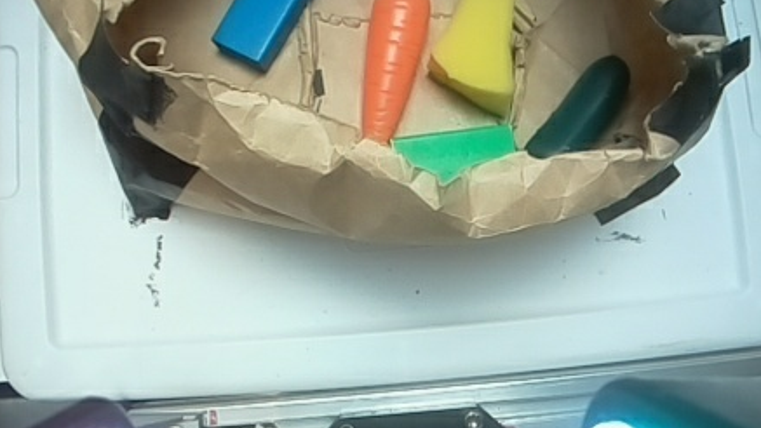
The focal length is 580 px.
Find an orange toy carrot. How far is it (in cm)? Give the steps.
Position in the image: (396, 35)
Edges: (370, 28), (425, 36)
Apparent size = sqrt((425 - 370)^2 + (36 - 28)^2) = 56 px
True size: about 2.8 cm
Depth = focal length * true size / apparent size = 580 * 2.8 / 56 = 29.0 cm
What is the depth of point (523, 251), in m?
0.287
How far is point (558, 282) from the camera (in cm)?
28.6
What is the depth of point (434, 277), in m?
0.287
